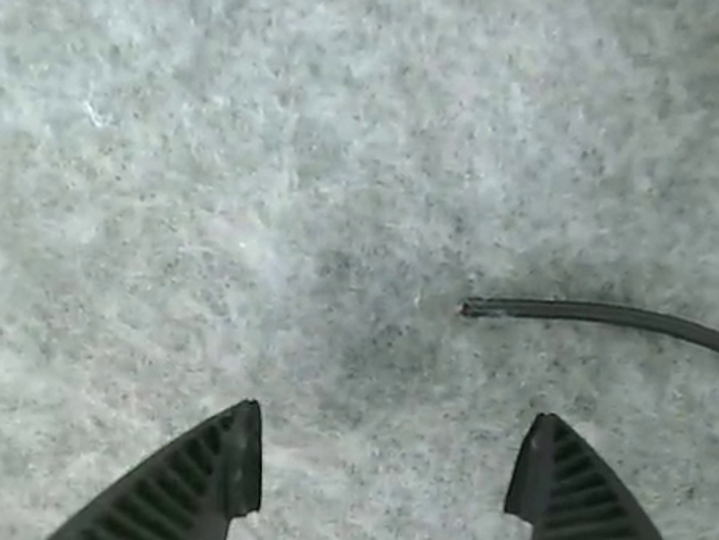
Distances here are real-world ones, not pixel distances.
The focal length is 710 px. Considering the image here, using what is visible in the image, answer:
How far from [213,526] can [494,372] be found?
0.252 feet

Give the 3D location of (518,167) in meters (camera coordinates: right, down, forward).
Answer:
(0.033, -0.021, 0.155)

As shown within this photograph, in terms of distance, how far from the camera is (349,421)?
0.15m

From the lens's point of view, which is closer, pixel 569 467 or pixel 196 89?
pixel 569 467

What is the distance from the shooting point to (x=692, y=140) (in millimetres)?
158

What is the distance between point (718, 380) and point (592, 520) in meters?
0.08

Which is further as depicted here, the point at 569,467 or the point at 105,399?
the point at 105,399

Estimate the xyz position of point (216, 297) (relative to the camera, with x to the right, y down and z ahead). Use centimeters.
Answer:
(-3.0, 0.6, 15.0)

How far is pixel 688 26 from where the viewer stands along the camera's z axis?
15.7 cm

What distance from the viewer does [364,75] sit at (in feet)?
0.49

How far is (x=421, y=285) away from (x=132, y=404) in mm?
67

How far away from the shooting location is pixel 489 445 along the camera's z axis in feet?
0.52

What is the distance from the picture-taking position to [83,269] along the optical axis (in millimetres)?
146

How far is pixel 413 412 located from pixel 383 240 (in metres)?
0.04

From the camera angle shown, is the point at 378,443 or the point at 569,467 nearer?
the point at 569,467

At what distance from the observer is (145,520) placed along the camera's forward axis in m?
0.09

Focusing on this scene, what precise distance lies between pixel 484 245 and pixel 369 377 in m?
0.04

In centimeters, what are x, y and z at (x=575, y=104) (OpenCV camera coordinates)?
(4.5, -3.5, 15.5)

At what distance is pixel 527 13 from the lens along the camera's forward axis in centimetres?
15.3

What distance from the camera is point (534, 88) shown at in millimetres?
154

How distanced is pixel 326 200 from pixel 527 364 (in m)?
0.06
